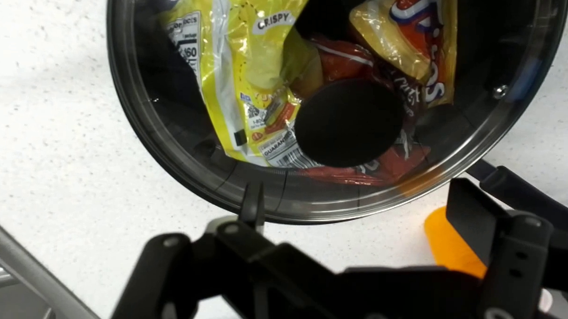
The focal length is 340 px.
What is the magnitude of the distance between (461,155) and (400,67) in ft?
0.326

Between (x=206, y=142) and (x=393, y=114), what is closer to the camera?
(x=393, y=114)

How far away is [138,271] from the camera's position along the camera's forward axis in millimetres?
96

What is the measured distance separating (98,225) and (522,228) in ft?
1.308

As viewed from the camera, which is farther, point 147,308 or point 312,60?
point 312,60

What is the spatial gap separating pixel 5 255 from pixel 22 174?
0.142 metres

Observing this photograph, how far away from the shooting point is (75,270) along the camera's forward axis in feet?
1.426

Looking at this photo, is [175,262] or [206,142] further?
[206,142]

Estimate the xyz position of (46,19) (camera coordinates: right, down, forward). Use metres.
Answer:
(-0.175, -0.103, 0.257)

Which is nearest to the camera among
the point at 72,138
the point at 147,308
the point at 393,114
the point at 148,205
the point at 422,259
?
the point at 147,308

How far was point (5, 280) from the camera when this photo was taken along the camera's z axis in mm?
443

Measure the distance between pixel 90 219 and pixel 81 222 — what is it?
0.48 inches

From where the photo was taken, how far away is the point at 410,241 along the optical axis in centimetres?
42.7

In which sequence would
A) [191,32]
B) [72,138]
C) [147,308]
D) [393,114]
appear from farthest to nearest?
[72,138]
[191,32]
[393,114]
[147,308]

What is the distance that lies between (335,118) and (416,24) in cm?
9.7

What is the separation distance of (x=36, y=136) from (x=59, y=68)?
76mm

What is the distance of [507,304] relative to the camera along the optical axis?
73mm

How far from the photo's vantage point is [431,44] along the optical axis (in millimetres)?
230

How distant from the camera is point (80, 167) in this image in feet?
1.107

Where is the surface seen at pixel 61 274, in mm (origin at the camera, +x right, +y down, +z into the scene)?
(-278, 145, 437)

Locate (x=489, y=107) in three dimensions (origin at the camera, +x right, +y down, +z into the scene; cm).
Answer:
(15.8, -4.0, 26.1)

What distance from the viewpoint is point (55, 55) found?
273 millimetres

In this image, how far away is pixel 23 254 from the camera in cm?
41.1
